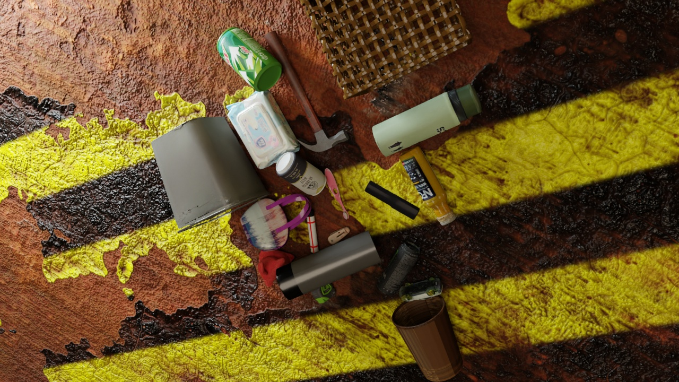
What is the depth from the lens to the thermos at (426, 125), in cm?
105.8
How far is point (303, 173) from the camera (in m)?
1.114
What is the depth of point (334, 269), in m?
1.122
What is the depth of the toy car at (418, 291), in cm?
117.3
